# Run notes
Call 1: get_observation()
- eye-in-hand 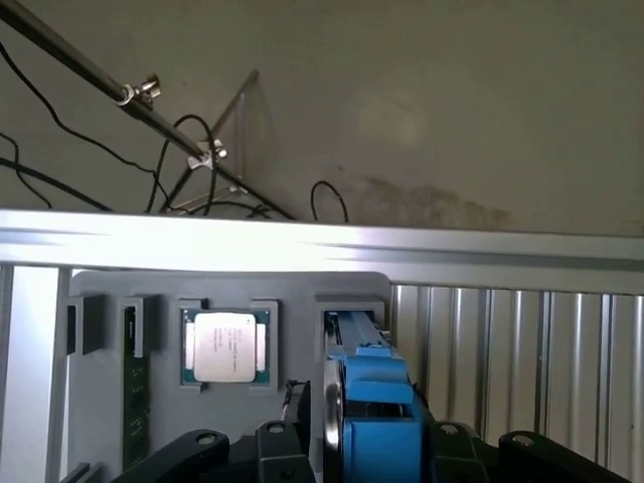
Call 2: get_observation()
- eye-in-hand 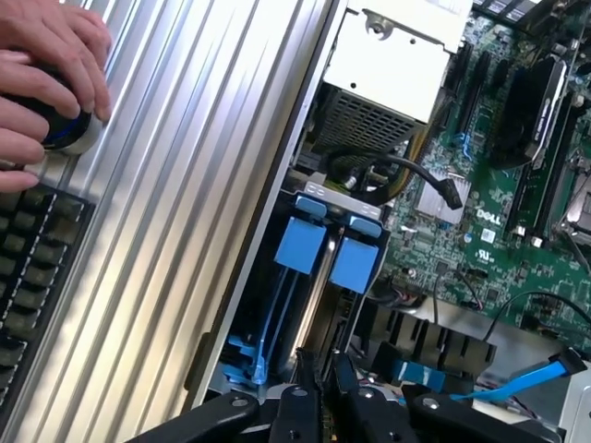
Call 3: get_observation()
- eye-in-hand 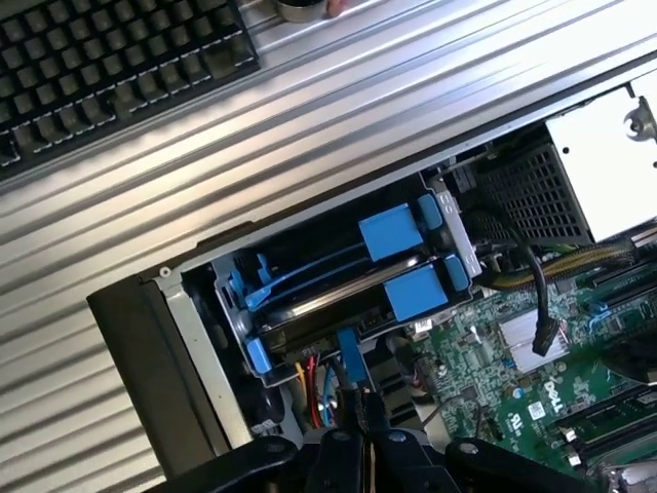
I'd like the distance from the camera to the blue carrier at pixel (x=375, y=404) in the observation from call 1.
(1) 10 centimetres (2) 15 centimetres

1

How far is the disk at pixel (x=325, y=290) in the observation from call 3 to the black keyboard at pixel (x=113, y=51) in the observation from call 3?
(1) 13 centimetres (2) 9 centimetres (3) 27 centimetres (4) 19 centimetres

3

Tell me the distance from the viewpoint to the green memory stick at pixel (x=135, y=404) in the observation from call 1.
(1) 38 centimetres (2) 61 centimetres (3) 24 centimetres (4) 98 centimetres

3

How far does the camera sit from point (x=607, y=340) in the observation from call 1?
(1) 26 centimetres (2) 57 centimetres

1

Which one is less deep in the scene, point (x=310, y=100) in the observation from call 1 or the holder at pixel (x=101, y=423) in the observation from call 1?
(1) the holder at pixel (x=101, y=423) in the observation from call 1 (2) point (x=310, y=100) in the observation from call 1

1

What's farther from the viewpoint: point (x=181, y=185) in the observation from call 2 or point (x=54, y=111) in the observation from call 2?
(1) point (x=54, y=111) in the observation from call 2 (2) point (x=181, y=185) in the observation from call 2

2

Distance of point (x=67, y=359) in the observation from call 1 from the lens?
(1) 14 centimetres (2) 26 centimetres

2

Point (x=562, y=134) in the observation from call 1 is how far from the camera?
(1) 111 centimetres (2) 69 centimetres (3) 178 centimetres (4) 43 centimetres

1

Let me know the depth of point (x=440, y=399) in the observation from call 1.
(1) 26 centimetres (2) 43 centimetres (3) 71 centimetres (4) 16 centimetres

1

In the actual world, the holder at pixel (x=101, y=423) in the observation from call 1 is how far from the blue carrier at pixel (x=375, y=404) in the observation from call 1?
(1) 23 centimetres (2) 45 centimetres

1

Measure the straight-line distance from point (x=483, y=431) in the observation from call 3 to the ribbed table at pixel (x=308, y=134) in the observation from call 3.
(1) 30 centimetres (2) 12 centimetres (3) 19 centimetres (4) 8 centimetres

1

